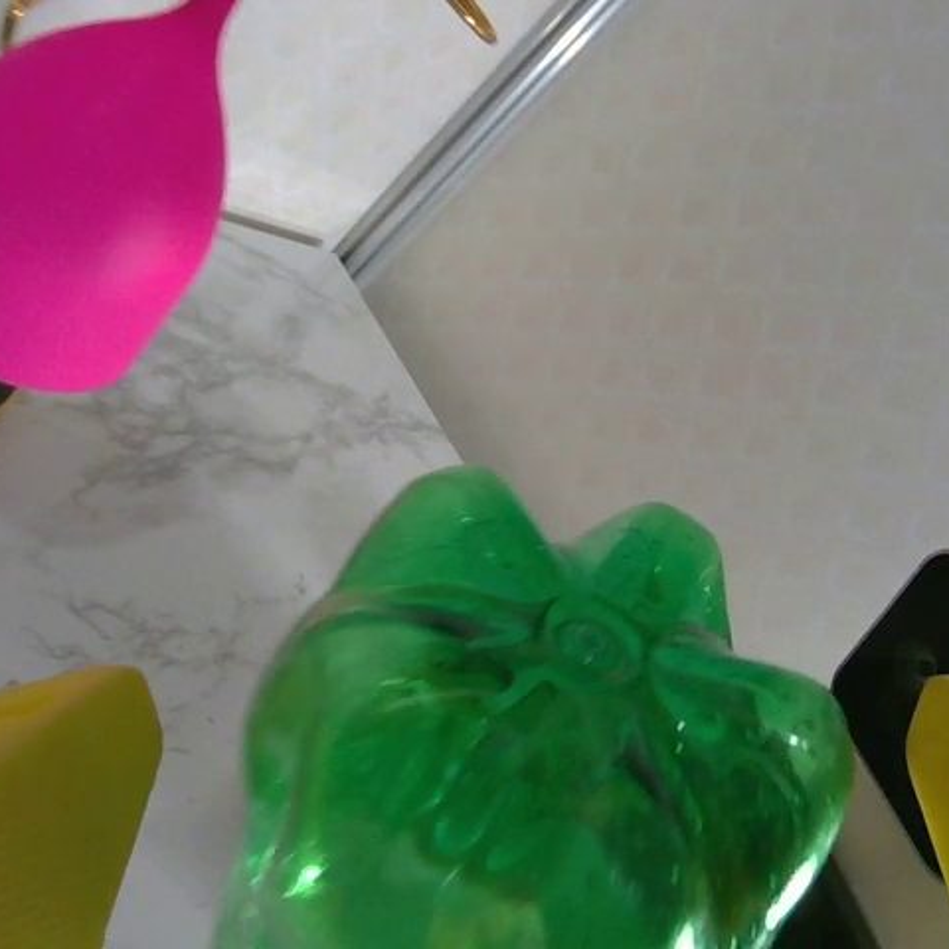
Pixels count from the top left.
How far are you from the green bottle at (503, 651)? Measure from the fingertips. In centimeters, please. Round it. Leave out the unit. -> 2
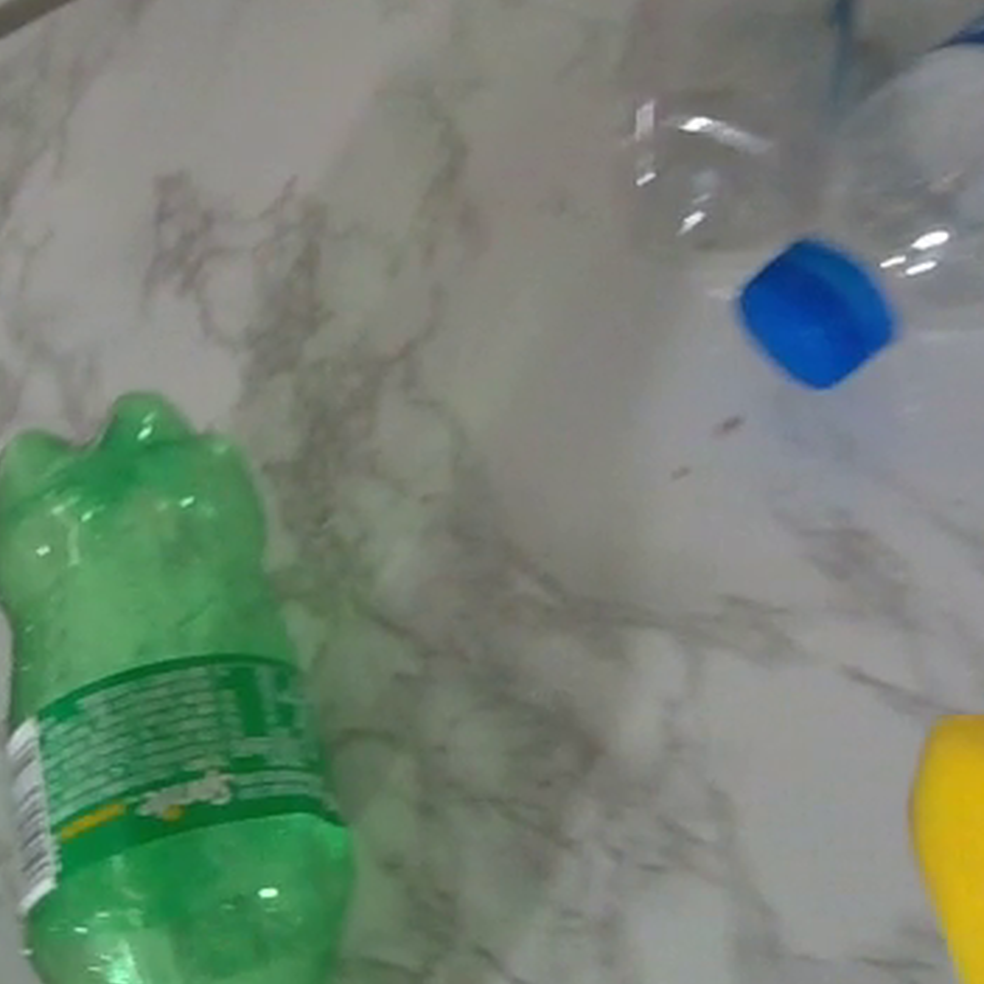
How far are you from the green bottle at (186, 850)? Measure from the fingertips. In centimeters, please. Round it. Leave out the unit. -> 11
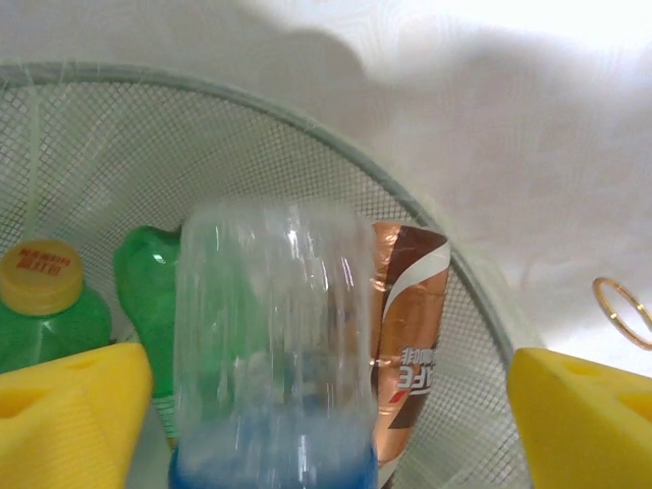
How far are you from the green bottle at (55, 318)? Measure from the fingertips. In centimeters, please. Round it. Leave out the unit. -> 15
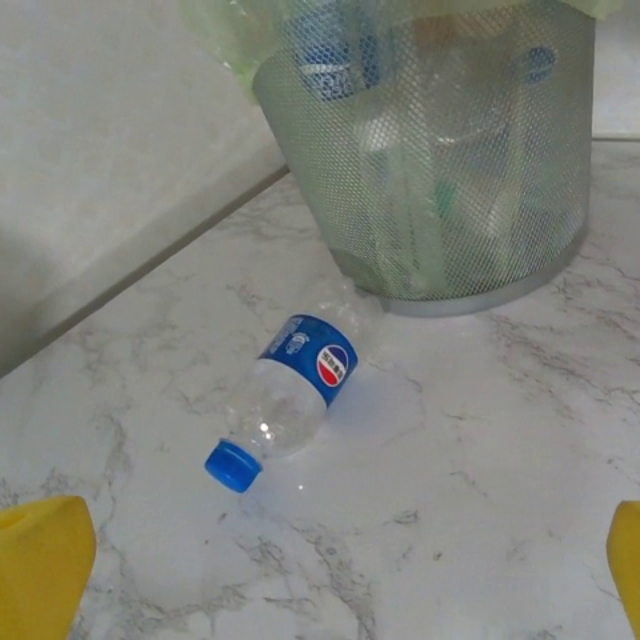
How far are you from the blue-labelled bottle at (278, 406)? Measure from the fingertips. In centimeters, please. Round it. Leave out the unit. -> 23
